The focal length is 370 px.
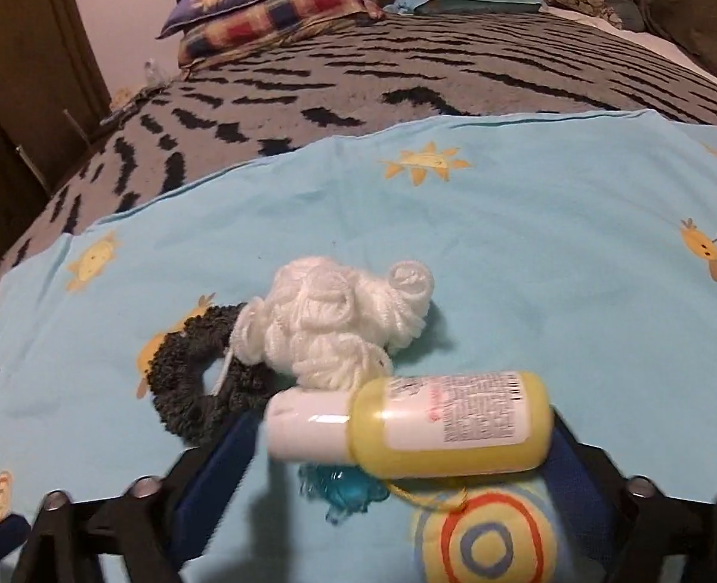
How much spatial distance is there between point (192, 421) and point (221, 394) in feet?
0.062

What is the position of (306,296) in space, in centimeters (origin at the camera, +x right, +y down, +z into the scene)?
(-1.7, 0.1, 12.1)

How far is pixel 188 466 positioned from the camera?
0.078 m

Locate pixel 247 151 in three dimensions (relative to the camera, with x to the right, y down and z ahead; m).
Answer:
(-0.109, -0.136, 0.330)

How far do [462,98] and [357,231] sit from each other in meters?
0.220

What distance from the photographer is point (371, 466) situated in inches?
3.54

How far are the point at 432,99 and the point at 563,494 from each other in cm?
32.5

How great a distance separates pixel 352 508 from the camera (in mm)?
102

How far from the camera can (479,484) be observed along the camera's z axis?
9.7 centimetres

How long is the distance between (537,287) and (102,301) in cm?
27.3

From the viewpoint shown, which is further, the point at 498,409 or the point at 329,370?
the point at 329,370

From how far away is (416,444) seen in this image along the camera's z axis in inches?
3.41

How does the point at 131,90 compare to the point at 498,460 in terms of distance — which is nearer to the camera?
the point at 498,460

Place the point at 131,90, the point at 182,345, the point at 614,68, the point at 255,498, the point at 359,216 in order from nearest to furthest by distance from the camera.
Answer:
1. the point at 255,498
2. the point at 182,345
3. the point at 359,216
4. the point at 614,68
5. the point at 131,90

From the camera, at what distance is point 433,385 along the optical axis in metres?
0.096

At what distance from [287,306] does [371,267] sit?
6.1 centimetres

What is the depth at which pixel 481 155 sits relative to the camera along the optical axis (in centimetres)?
22.0

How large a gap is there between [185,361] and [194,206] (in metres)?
0.171

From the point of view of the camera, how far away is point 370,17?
93.0cm

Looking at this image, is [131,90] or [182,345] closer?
[182,345]

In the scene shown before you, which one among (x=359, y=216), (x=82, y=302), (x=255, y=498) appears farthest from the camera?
(x=82, y=302)

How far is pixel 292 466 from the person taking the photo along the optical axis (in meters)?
0.118

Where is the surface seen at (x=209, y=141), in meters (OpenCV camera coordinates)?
(-0.185, -0.185, 0.399)
